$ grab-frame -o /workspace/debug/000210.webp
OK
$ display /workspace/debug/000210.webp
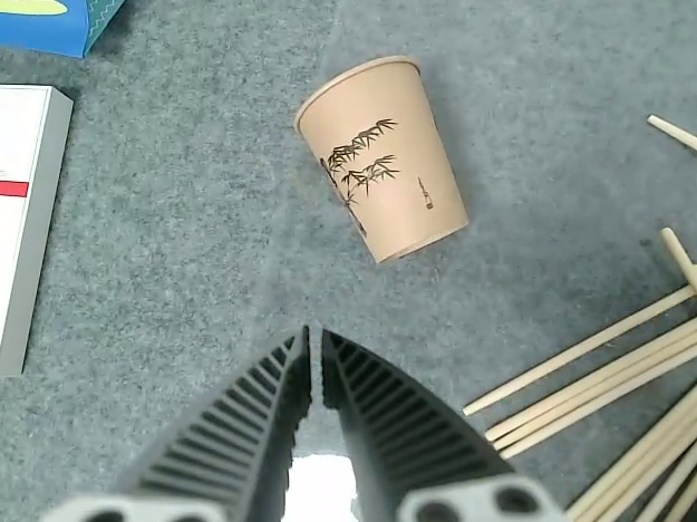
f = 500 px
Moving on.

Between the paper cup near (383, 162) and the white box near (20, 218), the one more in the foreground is the paper cup.
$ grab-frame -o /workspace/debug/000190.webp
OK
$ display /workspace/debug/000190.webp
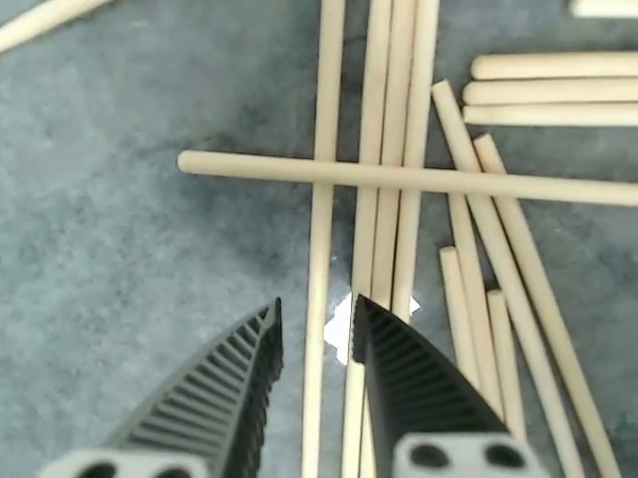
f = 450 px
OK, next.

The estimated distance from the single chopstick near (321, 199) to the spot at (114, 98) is 2.5 in.
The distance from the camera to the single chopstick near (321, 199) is 4.9 in.
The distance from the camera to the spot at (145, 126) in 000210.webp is 13.1 in.
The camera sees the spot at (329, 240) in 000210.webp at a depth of 11.9 in.
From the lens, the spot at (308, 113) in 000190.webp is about 4.8 in away.
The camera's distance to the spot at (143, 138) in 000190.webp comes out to 5.0 in.
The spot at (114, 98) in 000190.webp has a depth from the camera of 4.8 in.
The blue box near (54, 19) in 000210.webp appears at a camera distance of 12.5 in.
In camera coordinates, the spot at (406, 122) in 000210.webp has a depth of 9.6 in.
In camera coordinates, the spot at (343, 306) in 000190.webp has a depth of 5.4 in.
